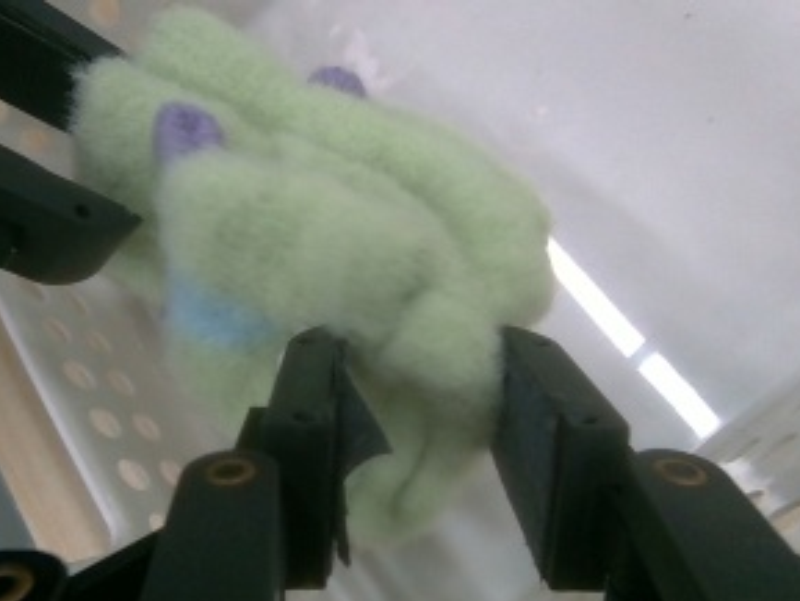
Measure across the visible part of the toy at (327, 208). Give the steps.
Physical size: about 7.0 cm
Opposite edges: (181, 378), (409, 114)
Apparent size = sqrt((409 - 181)^2 + (378 - 114)^2) = 349 px
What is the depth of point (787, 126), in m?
0.152
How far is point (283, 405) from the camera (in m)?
0.074
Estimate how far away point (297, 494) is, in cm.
6.9
